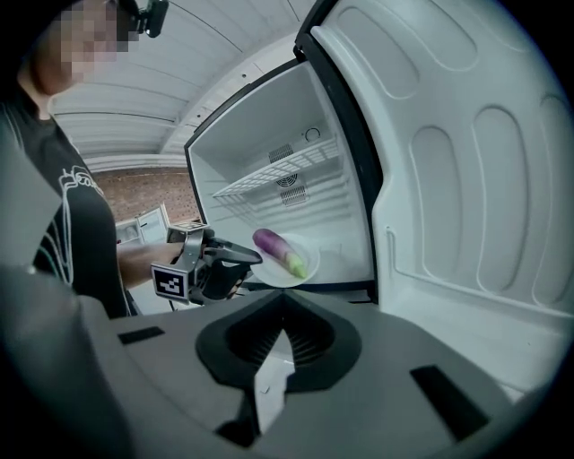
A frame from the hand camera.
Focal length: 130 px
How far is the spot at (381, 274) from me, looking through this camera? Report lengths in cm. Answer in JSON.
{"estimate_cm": 11.0}
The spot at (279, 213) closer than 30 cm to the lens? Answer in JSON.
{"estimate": false}
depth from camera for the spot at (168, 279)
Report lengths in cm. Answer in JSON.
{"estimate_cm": 14.6}
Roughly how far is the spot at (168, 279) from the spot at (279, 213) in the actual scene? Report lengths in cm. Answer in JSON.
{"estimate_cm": 40.0}
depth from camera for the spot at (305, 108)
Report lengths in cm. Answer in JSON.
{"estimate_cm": 28.2}
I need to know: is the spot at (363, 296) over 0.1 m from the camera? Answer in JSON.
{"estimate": true}
